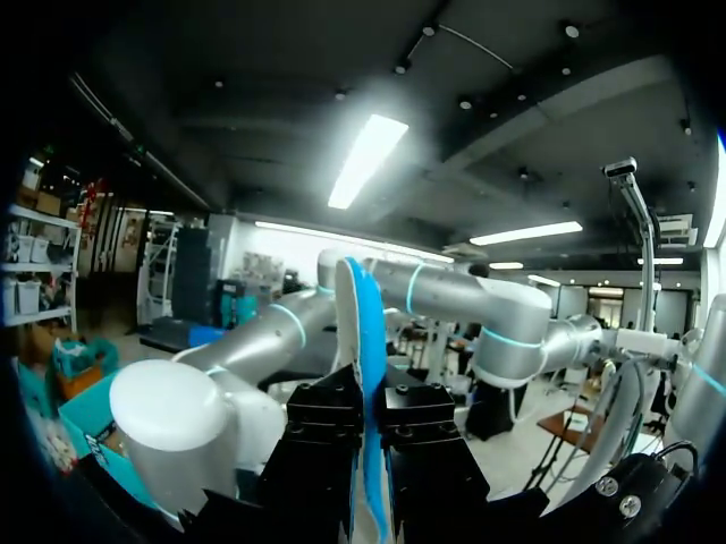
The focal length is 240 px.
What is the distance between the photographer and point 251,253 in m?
4.755

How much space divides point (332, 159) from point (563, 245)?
491.8 cm

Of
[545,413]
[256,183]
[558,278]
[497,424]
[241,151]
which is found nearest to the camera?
[497,424]

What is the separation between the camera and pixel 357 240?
515.2 centimetres

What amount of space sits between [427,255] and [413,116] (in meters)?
3.498

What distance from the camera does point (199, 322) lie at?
4.622 feet

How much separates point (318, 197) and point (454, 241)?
3.019 meters

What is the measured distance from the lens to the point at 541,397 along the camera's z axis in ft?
7.846

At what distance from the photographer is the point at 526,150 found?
201.2 cm

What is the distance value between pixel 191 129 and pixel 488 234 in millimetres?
4952

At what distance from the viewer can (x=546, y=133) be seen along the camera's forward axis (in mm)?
1603

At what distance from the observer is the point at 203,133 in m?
2.324

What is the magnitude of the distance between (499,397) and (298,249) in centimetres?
451.9

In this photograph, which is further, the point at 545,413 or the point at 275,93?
the point at 545,413

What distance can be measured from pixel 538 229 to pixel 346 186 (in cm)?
275.5

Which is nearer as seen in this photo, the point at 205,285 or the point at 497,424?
the point at 205,285

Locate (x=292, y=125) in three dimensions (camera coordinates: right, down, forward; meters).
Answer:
(-0.907, -1.794, 2.281)

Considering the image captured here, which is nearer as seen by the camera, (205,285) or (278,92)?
(205,285)

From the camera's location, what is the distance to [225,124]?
208.5 centimetres

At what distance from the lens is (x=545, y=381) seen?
295.5 cm

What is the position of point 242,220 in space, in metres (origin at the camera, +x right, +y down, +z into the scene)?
(-2.874, -1.314, 4.755)

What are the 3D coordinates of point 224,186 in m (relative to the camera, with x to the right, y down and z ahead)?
(-2.934, -1.860, 3.928)

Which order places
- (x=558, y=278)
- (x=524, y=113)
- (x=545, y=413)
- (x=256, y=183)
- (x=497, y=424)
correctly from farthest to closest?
(x=558, y=278) → (x=256, y=183) → (x=545, y=413) → (x=497, y=424) → (x=524, y=113)
